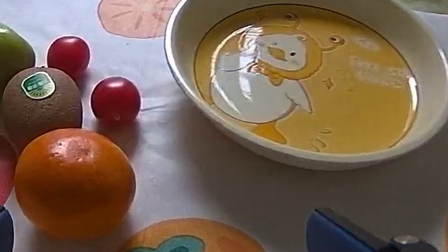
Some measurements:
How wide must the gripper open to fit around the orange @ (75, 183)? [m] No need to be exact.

0.06 metres

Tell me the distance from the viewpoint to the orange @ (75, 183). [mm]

224 millimetres

